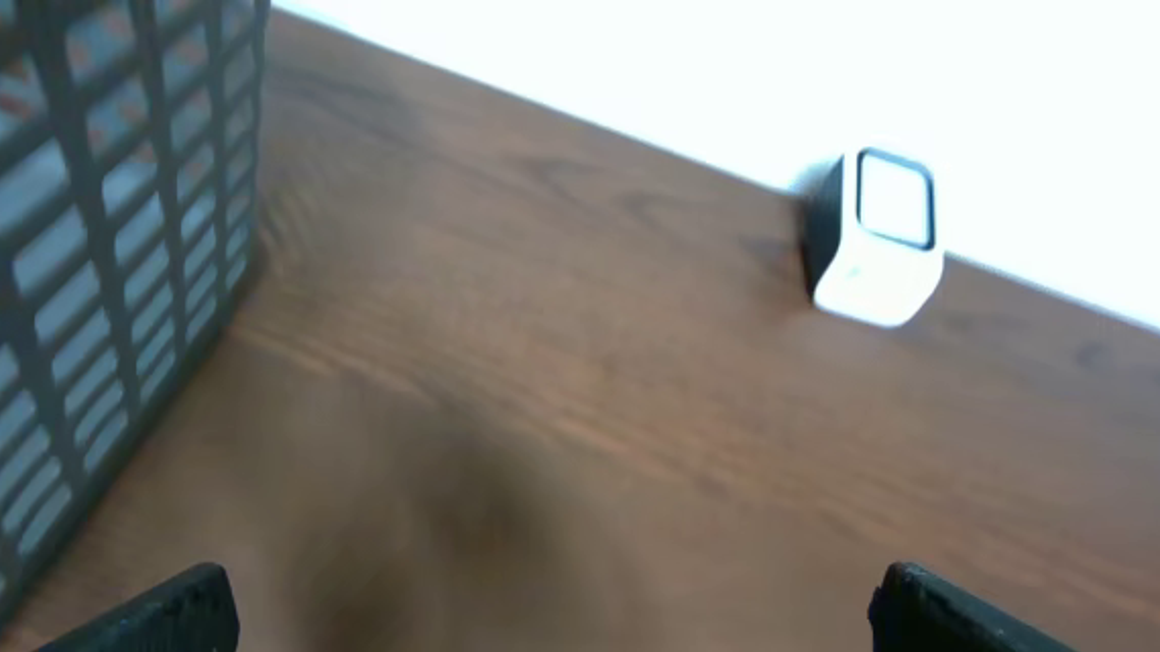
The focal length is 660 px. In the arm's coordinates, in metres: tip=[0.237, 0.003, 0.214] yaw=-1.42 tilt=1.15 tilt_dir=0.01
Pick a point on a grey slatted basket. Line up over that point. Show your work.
Grey slatted basket: at (76, 102)
Where the gripper would land: below the picture
Gap right in the picture ≈ -0.117 m
Gap up in the picture ≈ 0.125 m
Picture right, in the arm's axes = (cos(yaw), sin(yaw)) = (cos(-1.42), sin(-1.42)) = (0.150, -0.989)
Picture up, in the arm's axes = (-sin(yaw), cos(yaw)) = (0.989, 0.150)
Move = gap right × picture right + gap up × picture up = -0.117 × (0.150, -0.989) + 0.125 × (0.989, 0.150) = (0.106, 0.134) m
New position = tip + move = (0.237, 0.003) + (0.106, 0.134) = (0.343, 0.137) m
Distance to move = √(0.106² + 0.134²) = 0.171 m
Lined up already (within 0.02 m)? 0.171 ≥ 0.02, so no
